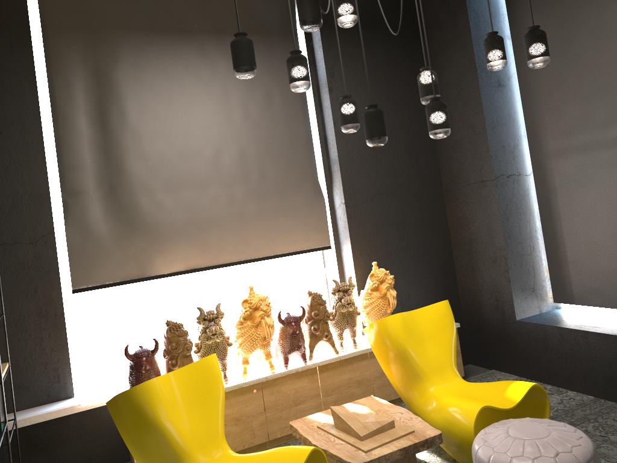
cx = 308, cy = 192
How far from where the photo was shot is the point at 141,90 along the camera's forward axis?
14.0 feet

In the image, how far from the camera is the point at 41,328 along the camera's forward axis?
3.82m

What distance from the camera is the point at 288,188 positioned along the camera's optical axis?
4.75 m

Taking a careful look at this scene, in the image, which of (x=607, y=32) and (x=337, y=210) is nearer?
(x=607, y=32)

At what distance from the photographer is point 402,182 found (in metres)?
5.01

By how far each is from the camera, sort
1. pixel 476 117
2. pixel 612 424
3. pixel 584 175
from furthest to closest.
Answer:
pixel 476 117
pixel 584 175
pixel 612 424

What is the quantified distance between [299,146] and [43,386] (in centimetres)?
275

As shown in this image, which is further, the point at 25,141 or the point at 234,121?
the point at 234,121

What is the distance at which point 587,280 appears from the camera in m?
4.36

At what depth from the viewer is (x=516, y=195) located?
468cm

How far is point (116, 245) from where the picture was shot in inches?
161

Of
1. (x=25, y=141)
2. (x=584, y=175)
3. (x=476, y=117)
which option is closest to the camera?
(x=25, y=141)

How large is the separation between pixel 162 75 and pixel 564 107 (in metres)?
3.31

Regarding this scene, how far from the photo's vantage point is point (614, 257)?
13.6 ft

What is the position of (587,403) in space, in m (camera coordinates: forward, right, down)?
(3.85, 2.01, 1.52)

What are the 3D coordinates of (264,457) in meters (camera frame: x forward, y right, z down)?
(2.82, -0.23, 1.40)

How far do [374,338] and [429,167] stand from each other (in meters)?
2.09

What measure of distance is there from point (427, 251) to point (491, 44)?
2296 millimetres

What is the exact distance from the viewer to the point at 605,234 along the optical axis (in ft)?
13.7

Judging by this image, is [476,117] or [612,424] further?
[476,117]

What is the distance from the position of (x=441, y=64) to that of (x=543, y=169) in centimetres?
134

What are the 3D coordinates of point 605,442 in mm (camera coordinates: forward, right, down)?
(3237, 1803, 1517)

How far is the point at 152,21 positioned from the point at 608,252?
4090 millimetres
